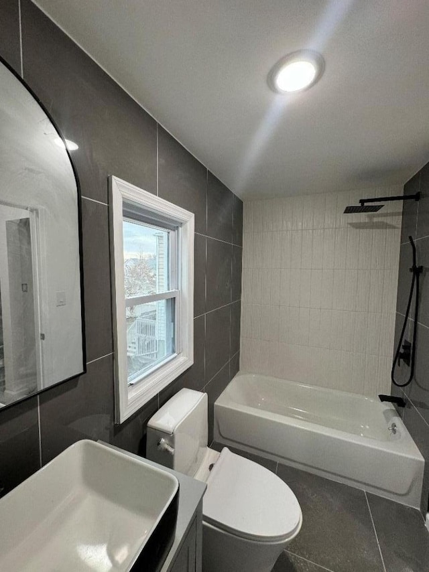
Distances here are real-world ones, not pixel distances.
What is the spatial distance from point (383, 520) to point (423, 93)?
96.4 inches

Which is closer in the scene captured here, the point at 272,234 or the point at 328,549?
the point at 328,549

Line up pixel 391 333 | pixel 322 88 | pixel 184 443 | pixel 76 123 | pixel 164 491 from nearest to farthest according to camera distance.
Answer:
1. pixel 164 491
2. pixel 76 123
3. pixel 322 88
4. pixel 184 443
5. pixel 391 333

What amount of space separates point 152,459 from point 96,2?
181cm

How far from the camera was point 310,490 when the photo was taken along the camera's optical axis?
1.76m

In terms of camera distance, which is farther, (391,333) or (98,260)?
(391,333)

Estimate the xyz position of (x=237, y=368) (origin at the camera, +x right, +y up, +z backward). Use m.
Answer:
(0.28, -0.99, -2.86)

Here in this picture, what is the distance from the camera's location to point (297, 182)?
2.16m

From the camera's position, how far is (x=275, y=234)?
267 centimetres

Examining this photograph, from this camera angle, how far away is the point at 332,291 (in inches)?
97.6

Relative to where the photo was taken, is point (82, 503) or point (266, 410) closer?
point (82, 503)

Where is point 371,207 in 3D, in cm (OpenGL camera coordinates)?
(132, 66, -200)

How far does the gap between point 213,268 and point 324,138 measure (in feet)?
3.86

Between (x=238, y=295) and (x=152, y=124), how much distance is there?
188 cm

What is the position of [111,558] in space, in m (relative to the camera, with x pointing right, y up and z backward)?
(-0.26, -0.70, -0.61)

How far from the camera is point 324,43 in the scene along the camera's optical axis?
817 millimetres

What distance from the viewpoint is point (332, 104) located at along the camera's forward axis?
1.12 meters

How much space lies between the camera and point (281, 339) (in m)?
2.71

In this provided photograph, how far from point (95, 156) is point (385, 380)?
9.67 feet

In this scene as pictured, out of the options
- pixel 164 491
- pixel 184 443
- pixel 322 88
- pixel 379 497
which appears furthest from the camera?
pixel 379 497

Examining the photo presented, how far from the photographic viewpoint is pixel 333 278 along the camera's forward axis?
2.47m

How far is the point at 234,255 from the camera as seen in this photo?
255 cm

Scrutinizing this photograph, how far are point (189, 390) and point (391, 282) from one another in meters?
2.13
